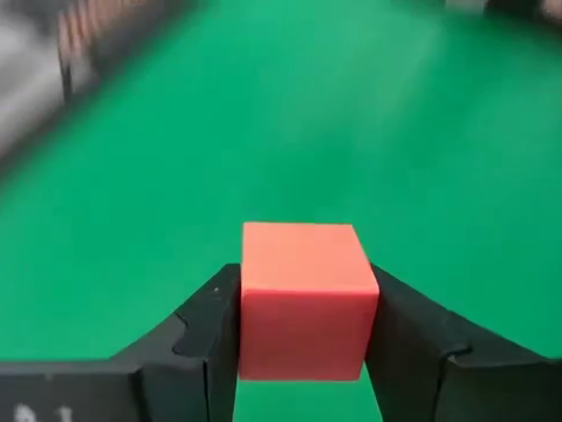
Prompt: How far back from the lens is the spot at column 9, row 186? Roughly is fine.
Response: About 34cm from the camera.

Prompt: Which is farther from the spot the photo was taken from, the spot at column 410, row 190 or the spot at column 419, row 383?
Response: the spot at column 410, row 190

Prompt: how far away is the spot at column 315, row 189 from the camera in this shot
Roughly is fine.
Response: I'd say 38cm.

